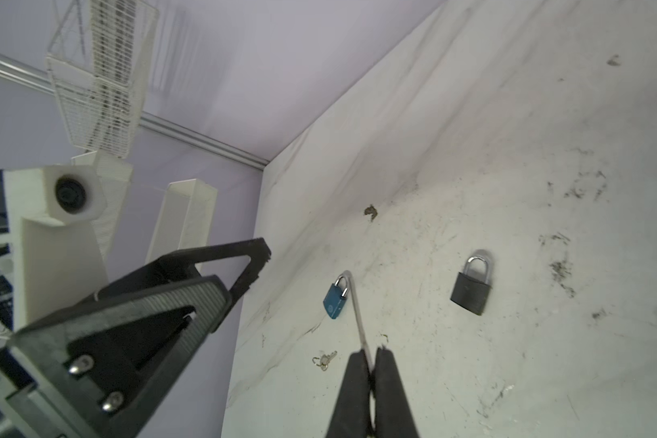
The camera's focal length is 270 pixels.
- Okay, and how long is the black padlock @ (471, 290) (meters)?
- ~0.052 m
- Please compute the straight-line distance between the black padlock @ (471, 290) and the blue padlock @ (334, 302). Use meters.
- ~0.222 m
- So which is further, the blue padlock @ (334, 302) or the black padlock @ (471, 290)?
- the blue padlock
